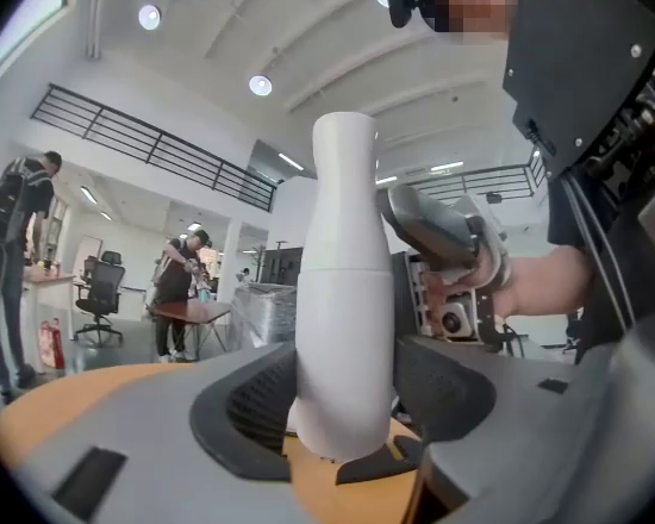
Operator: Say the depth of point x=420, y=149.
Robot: 643.4cm
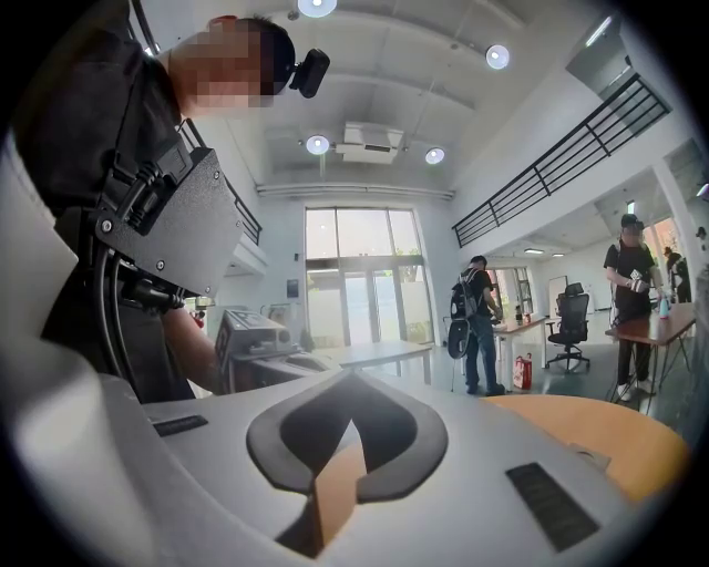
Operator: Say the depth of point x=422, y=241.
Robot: 627.8cm
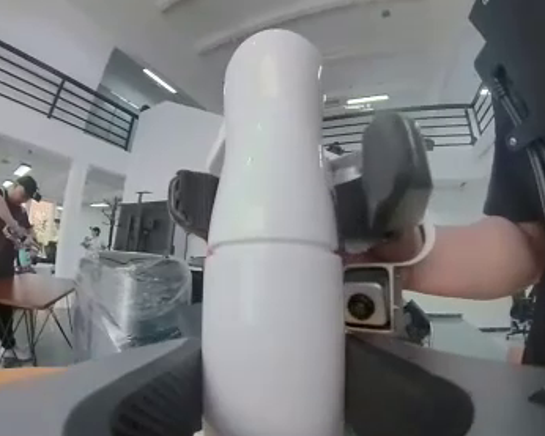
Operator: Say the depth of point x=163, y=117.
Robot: 480.8cm
